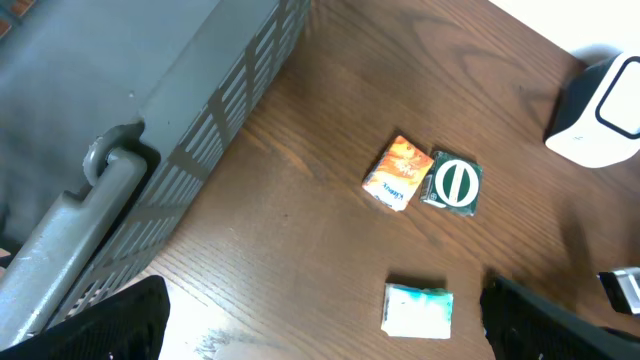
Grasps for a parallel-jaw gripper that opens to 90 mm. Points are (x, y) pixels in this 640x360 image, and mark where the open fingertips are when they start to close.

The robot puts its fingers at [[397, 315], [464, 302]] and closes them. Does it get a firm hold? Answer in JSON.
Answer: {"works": false, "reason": "finger_hits_object"}

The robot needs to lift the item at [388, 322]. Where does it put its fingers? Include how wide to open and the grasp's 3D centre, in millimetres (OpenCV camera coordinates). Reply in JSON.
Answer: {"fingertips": [[408, 340], [413, 276]], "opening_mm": 73, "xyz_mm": [103, 148, 377]}

